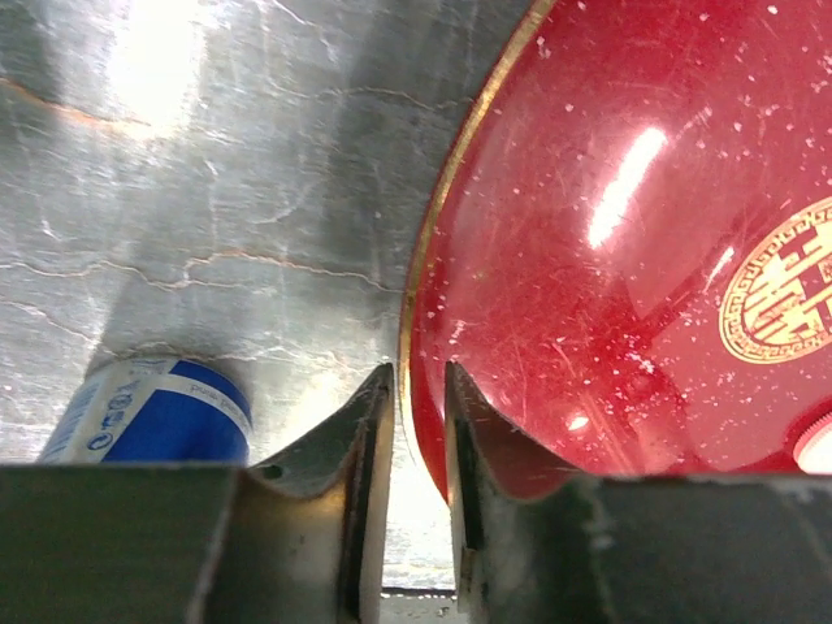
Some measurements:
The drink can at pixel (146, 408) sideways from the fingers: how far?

My estimate is 7.4 centimeters left.

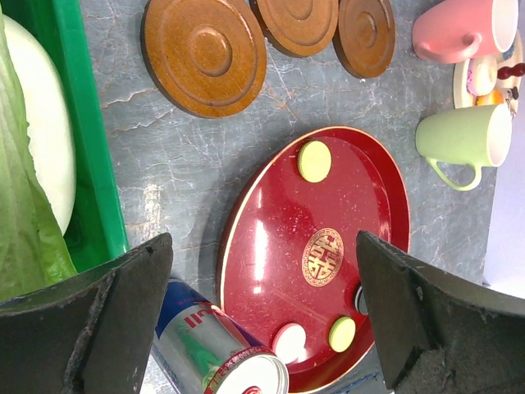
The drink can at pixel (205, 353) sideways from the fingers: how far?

My estimate is 3.2 centimeters left.

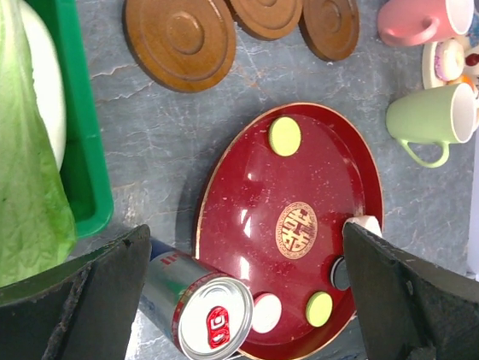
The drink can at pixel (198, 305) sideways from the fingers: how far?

My estimate is 2.7 centimeters left.

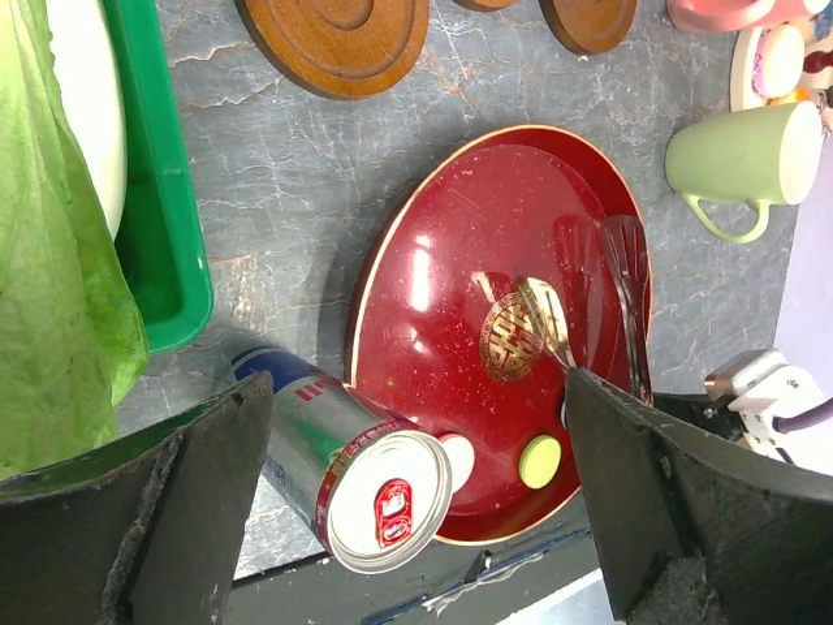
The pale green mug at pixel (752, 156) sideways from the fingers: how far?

My estimate is 26.9 centimeters right.

